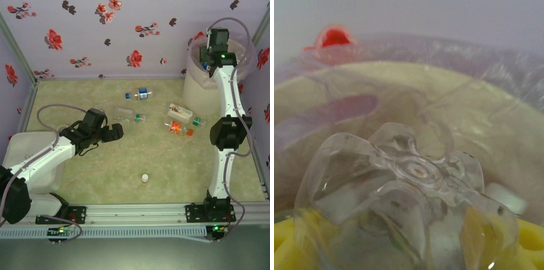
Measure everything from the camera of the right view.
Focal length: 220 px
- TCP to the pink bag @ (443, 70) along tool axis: 9.4 cm.
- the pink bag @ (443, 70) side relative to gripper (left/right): Right.
